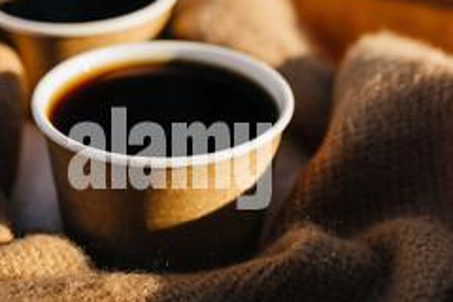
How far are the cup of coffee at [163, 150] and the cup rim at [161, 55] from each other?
5.4 cm
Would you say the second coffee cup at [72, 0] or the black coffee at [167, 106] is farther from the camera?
The second coffee cup
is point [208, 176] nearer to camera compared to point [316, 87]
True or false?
True
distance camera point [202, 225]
51.5 cm
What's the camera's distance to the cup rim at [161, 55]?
55.5 cm
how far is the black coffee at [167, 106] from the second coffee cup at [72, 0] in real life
9.9 cm
